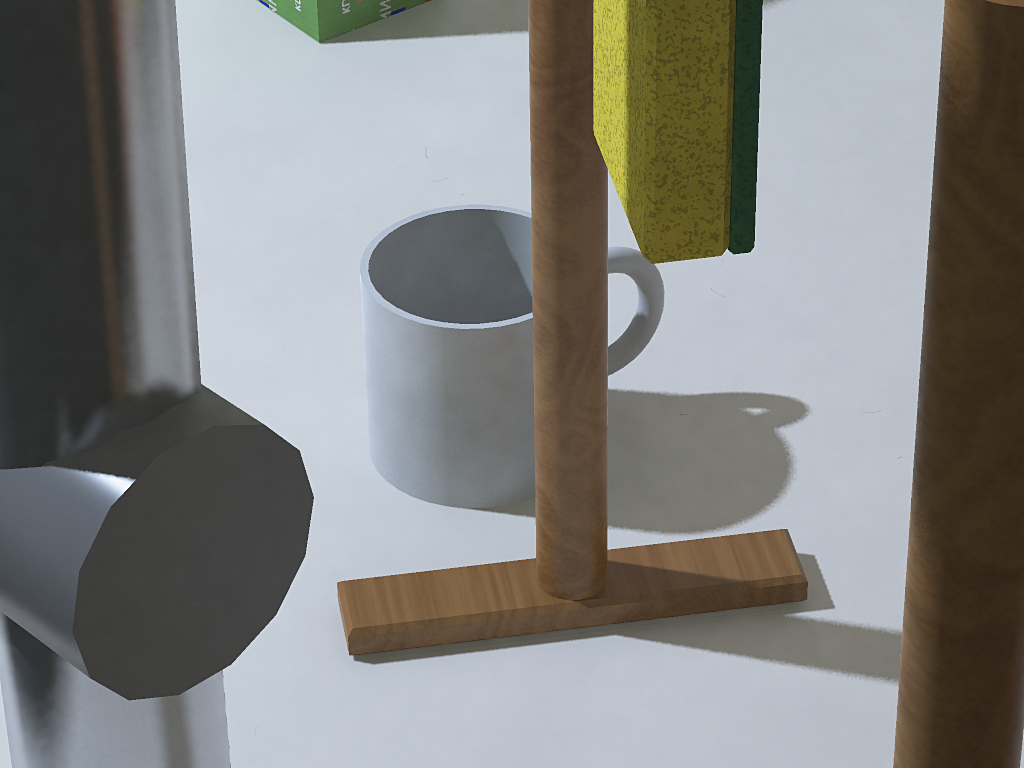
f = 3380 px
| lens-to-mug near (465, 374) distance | 118 centimetres |
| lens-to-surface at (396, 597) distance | 116 centimetres |
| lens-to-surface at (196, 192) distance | 139 centimetres |
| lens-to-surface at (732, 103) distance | 78 centimetres |
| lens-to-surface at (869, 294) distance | 133 centimetres |
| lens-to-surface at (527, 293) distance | 125 centimetres |
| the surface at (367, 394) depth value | 123 centimetres |
